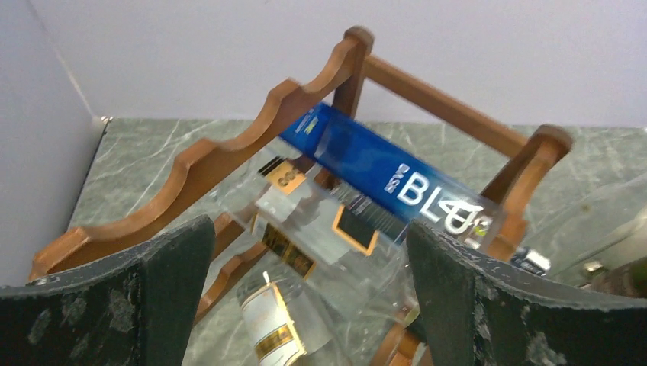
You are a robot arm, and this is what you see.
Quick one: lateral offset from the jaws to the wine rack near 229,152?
Left: 6.6 cm.
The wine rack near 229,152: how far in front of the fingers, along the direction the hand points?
9.6 cm.
